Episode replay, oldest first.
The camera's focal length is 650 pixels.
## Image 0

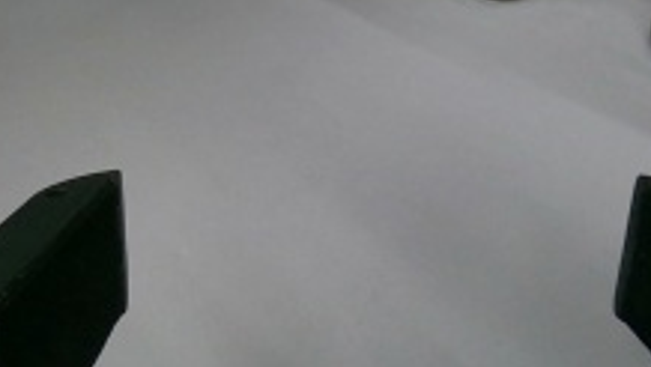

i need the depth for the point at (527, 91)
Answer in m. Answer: Roughly 0.185m
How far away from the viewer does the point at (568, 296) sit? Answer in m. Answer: Roughly 0.142m
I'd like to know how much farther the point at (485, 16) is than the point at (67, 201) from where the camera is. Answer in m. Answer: Roughly 0.124m
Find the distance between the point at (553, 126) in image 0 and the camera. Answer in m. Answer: Roughly 0.175m
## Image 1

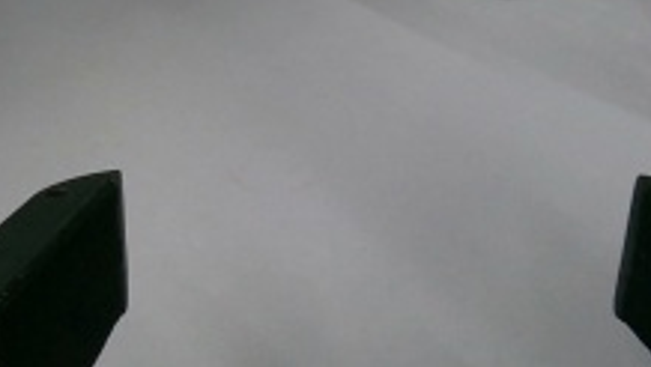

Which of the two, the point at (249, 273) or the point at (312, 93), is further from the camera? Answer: The point at (312, 93)
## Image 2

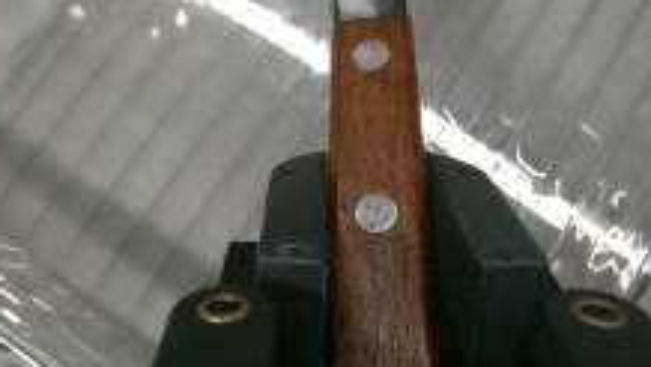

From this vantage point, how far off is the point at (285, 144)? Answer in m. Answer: Roughly 0.153m
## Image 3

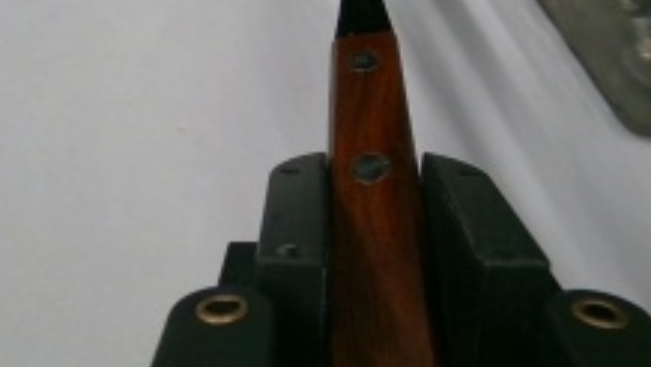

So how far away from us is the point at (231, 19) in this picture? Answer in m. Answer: Roughly 0.226m
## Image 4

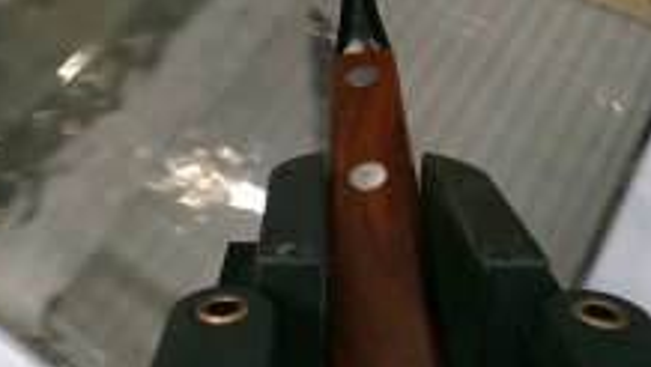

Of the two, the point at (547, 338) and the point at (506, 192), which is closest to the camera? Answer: The point at (547, 338)
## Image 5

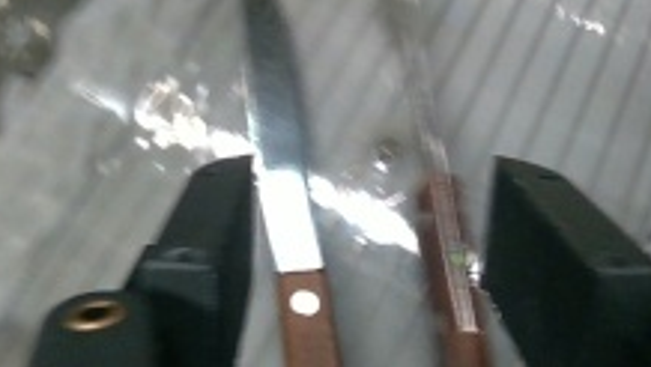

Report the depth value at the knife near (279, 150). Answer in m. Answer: Roughly 0.192m
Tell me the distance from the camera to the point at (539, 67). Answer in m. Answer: Roughly 0.202m
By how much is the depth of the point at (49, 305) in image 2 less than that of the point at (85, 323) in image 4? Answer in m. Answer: 0.086m
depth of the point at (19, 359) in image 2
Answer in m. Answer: Roughly 0.147m
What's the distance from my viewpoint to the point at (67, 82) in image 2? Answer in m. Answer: Roughly 0.156m
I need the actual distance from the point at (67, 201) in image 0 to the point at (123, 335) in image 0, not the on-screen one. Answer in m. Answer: Roughly 0.077m
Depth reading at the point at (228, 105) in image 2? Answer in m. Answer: Roughly 0.155m
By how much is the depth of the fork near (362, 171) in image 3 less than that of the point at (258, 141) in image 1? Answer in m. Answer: 0.080m
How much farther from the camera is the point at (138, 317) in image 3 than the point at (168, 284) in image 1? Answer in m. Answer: 0.027m
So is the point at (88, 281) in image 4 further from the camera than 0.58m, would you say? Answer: No
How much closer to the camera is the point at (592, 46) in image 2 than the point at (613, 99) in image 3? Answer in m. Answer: 0.044m
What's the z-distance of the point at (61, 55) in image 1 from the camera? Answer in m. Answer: Roughly 0.229m
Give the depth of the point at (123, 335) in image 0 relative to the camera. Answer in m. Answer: Roughly 0.152m
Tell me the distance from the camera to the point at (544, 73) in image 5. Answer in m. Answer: Roughly 0.201m
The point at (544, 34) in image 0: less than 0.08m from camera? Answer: No
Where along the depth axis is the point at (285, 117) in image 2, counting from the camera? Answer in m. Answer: Roughly 0.154m
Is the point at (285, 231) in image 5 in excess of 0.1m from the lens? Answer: Yes
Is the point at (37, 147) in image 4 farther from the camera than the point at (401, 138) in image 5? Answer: Yes
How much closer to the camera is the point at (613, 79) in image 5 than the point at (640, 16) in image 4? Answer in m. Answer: 0.068m
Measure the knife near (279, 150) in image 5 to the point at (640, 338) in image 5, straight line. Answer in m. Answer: Roughly 0.133m
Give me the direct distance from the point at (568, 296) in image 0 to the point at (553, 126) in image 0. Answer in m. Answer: Roughly 0.052m
